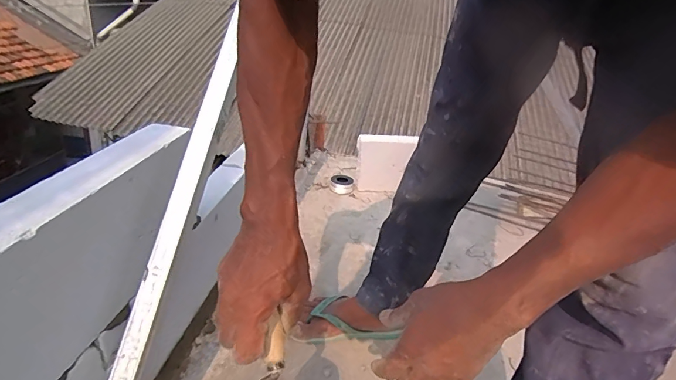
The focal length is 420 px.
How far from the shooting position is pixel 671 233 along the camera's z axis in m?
0.32

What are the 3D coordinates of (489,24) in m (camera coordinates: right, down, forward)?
(0.201, -0.219, 0.549)

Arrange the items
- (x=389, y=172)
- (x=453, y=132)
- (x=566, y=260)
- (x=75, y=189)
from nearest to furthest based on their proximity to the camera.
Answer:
1. (x=566, y=260)
2. (x=75, y=189)
3. (x=453, y=132)
4. (x=389, y=172)

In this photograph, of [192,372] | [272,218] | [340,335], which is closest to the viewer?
[272,218]

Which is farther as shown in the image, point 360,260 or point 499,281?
point 360,260

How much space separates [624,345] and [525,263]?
0.380ft

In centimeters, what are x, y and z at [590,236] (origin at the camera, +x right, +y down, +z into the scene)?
(20.5, 3.7, 33.7)

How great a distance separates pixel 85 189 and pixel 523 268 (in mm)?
498

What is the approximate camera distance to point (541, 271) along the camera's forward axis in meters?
0.35

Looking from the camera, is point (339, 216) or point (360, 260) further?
point (339, 216)

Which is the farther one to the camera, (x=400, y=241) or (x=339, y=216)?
(x=339, y=216)

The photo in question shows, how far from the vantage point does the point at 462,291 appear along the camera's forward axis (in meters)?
0.39

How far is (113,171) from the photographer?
557 millimetres

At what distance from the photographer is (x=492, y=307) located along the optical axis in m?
0.37

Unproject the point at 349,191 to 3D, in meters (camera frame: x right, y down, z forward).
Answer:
(0.043, 0.005, 1.501)

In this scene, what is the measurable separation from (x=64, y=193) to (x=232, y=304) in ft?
0.87

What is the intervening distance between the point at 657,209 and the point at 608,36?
0.746ft

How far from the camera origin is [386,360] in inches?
16.69

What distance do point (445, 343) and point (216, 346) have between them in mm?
607

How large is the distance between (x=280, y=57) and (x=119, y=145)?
1.251 ft

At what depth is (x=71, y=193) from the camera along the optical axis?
49.7 centimetres

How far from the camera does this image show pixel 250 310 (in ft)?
1.27

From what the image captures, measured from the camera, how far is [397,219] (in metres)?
0.77
